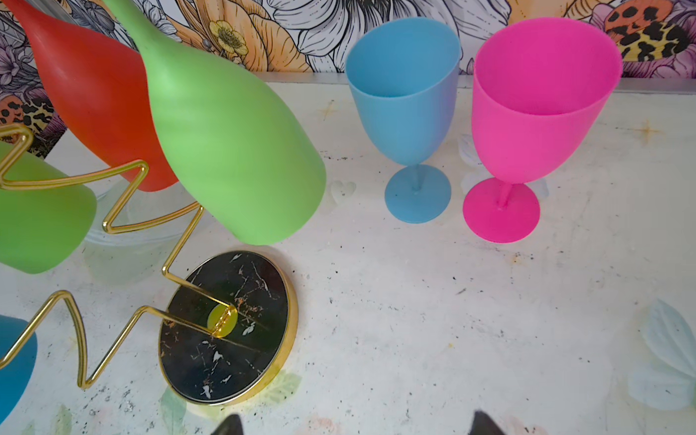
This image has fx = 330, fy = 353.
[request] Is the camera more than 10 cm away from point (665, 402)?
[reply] Yes.
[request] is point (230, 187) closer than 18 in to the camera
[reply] Yes.
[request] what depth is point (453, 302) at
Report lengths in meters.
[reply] Approximately 0.317 m.
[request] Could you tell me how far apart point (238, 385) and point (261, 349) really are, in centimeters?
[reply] Approximately 3.7 cm.
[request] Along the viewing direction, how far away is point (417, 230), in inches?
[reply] Approximately 14.3 in.
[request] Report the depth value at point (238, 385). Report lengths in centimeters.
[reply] Approximately 31.3 cm.
